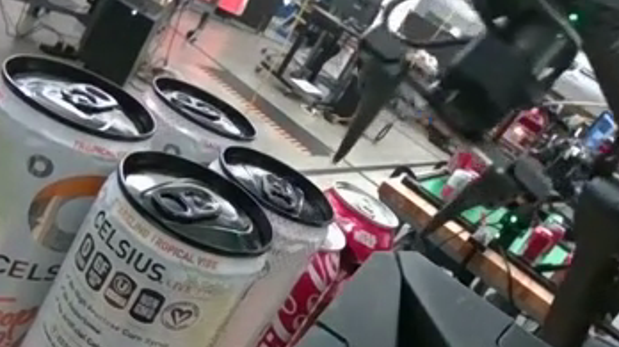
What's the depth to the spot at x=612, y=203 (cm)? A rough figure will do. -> 58 cm
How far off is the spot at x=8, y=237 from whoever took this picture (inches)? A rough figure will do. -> 8 in
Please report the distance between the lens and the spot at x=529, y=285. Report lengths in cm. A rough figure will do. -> 165 cm
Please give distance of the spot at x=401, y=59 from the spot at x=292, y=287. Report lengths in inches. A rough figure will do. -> 10 in
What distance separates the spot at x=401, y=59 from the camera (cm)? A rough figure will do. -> 43 cm
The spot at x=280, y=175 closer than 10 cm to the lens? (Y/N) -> N
